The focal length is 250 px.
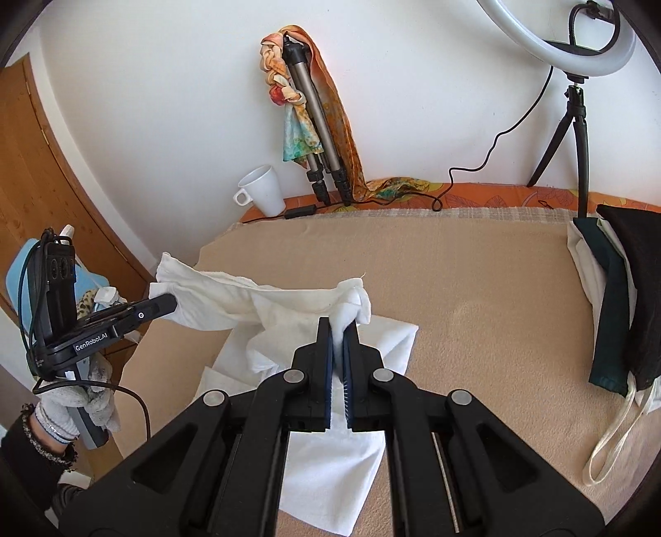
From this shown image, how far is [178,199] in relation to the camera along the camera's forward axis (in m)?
0.777

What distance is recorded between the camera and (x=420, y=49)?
25.6cm

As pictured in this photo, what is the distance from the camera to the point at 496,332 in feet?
0.661

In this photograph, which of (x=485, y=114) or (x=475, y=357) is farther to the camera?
(x=485, y=114)

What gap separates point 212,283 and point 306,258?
188mm

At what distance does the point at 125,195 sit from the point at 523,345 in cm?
150.5

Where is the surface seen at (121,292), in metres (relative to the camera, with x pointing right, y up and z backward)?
(-1.280, -0.200, -1.136)

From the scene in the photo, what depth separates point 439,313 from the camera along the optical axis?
24.2 cm

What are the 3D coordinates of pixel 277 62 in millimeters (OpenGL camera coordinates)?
(-79, 285, -280)

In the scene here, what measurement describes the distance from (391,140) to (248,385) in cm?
42.5

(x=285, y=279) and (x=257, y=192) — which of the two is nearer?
(x=285, y=279)

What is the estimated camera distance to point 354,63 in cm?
30.8

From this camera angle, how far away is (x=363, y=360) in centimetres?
8.7

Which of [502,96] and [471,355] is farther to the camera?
[502,96]

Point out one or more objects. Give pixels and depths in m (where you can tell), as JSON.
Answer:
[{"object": "cable", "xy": [468, 170]}, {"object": "blanket", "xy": [475, 298], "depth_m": 0.237}]

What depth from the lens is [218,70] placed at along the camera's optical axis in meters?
0.371

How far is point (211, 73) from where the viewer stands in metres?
0.379

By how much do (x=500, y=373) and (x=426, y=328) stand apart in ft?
0.293
